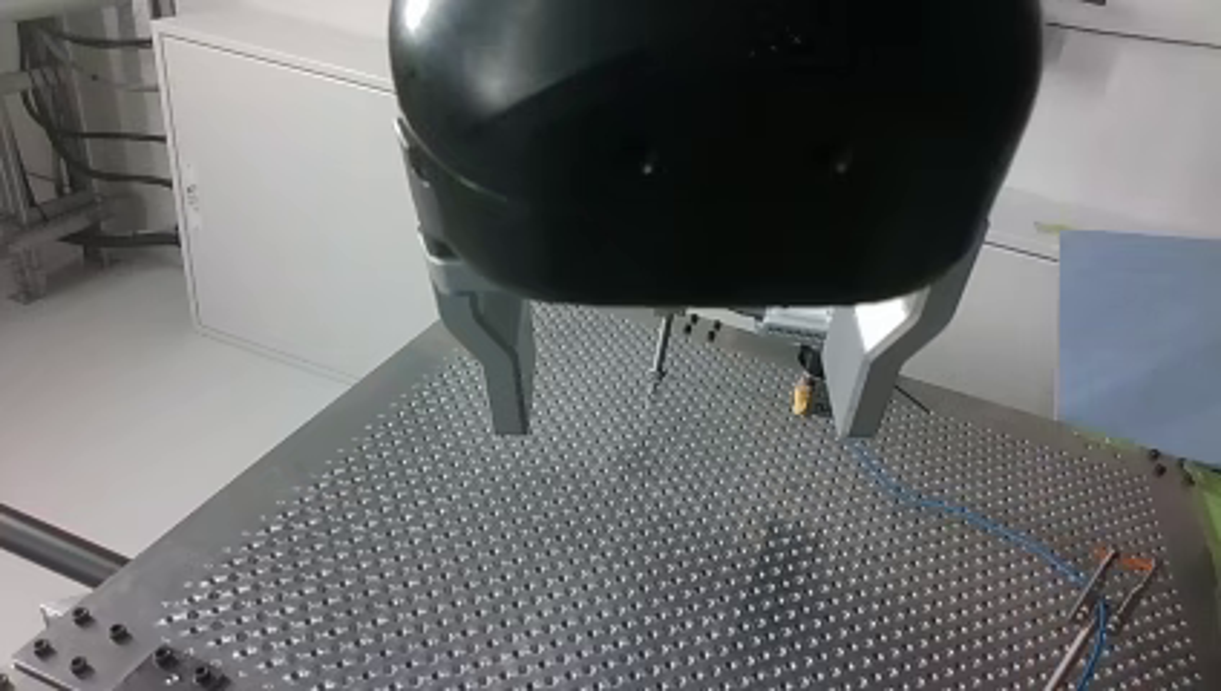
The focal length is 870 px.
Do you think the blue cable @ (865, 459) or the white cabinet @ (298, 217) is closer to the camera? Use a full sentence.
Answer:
Comparing the blue cable @ (865, 459) and the white cabinet @ (298, 217), the smaller distance from the camera belongs to the blue cable.
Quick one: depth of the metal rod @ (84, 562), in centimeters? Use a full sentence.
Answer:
In this image, the depth of the metal rod @ (84, 562) is roughly 65.9cm.
